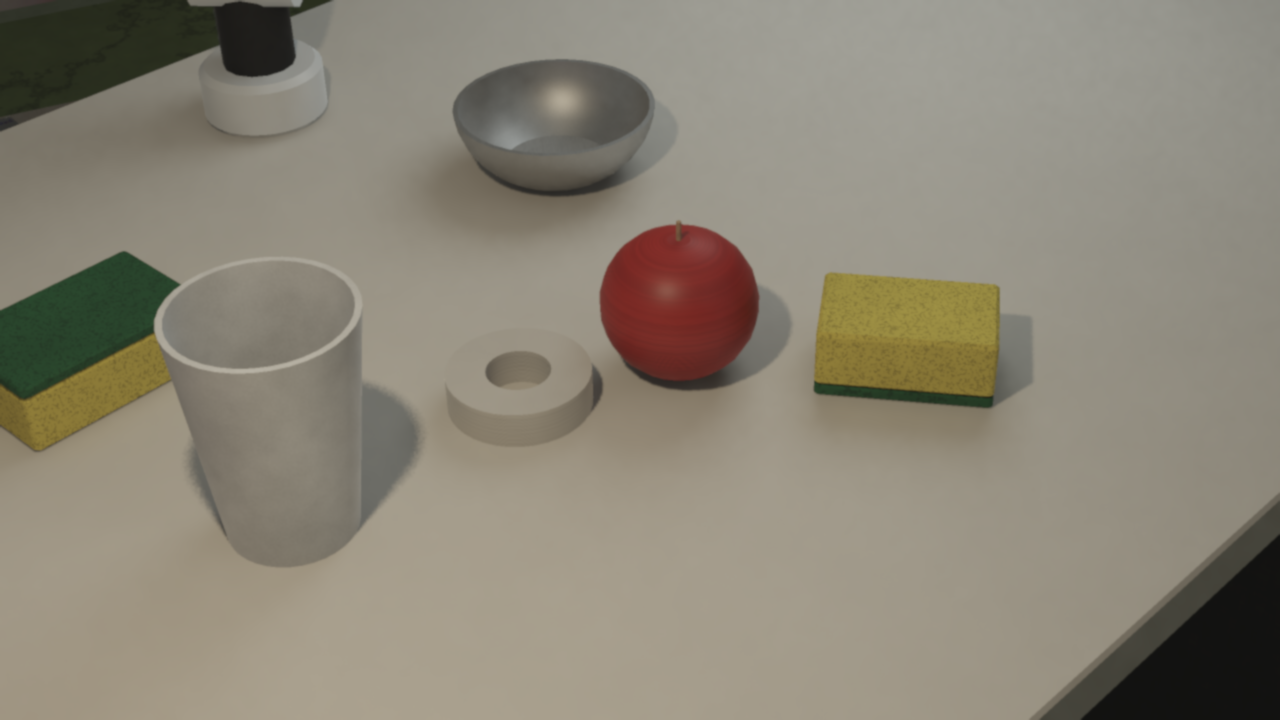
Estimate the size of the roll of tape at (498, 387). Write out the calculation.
Physical size ~ 7.0 cm
Opposite edges: (445, 387), (592, 387)
Size in the image = 592 - 445 = 147 px
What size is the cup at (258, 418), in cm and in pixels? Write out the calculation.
Physical size ~ 13.3 cm
Opposite edges: (258, 258), (258, 563)
Size in the image = 563 - 258 = 305 px
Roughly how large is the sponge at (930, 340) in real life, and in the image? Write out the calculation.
Physical size ~ 8.6 cm
Opposite edges: (816, 332), (999, 346)
Size in the image = sqrt((999 - 816)**2 + (346 - 332)**2) = 184 px
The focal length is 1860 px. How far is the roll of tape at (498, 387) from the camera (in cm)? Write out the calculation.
Depth = focal length * physical size / size in the image = 1860 * 7.0 / 147 = 88.6 cm
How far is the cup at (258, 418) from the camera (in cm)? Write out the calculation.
Depth = focal length * physical size / size in the image = 1860 * 13.3 / 305 = 81.1 cm
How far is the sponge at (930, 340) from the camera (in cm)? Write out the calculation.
Depth = focal length * physical size / size in the image = 1860 * 8.6 / 184 = 86.9 cm
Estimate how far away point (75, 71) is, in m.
3.102
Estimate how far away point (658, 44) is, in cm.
121.9
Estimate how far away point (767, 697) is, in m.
0.747
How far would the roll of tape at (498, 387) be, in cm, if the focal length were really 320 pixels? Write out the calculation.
Depth = focal length * physical size / size in the image = 320 * 7.0 / 147 = 15.2 cm
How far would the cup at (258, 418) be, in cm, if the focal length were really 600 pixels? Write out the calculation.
Depth = focal length * physical size / size in the image = 600 * 13.3 / 305 = 26.2 cm
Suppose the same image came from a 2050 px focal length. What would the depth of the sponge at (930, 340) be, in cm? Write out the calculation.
Depth = focal length * physical size / size in the image = 2050 * 8.6 / 184 = 95.8 cm
